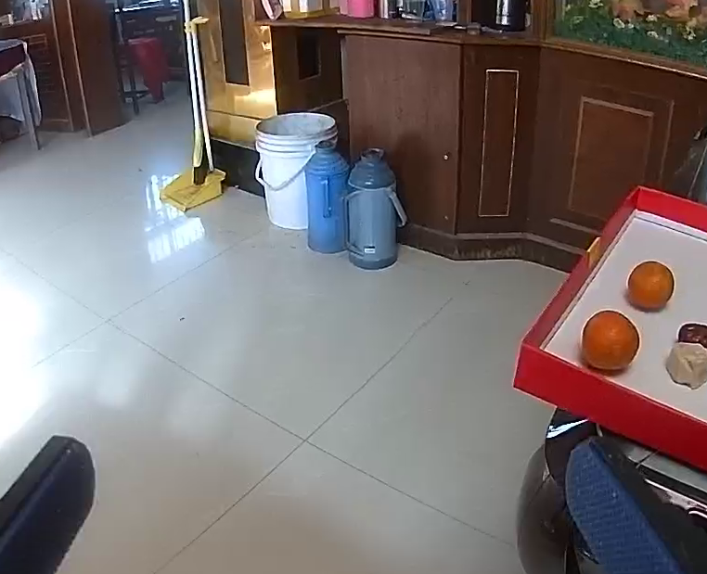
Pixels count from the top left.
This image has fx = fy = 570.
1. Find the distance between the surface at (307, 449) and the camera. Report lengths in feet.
4.1 ft
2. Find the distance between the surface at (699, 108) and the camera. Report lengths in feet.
4.3 ft
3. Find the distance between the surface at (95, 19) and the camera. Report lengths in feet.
10.1 ft
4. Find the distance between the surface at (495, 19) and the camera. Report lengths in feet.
5.4 ft
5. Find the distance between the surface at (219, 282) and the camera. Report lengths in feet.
6.0 ft
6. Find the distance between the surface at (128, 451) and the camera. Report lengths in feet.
4.0 ft
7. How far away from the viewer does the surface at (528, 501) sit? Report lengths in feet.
1.0 ft
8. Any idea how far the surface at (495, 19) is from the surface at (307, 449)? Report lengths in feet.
4.6 ft
